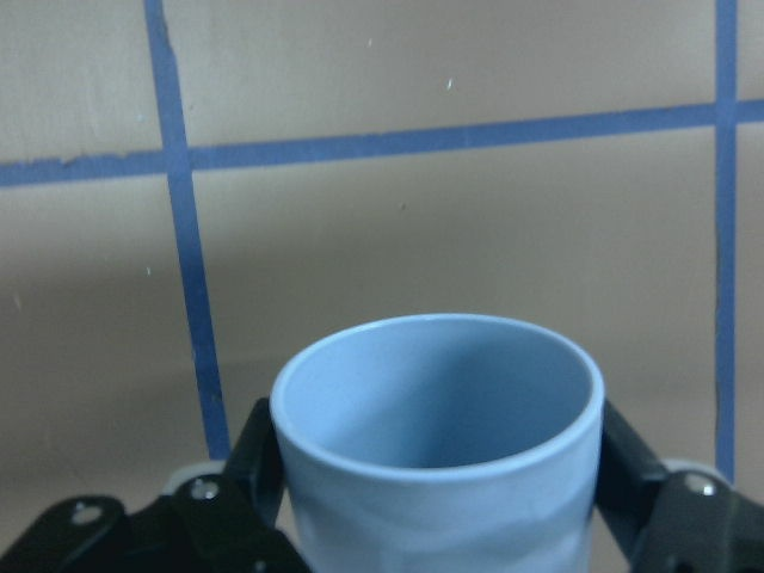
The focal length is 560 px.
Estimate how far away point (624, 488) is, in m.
0.12
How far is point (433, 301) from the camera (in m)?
0.25
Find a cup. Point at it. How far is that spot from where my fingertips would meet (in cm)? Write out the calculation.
Where the fingertips would meet: at (431, 420), depth ≈ 15.9 cm
Cup: at (438, 435), depth ≈ 18.2 cm
Ahead = object depth − fingertip depth = 18.2 − 15.9 = 2.3 cm
Right of the fingertips ≈ 0.4 cm
Down from the fingertips ≈ 1.0 cm
Total distance = √(ahead² + right² + down²) = √(2.3² + 0.4² + 1.0²) = 2.5 cm
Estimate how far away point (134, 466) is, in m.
0.25
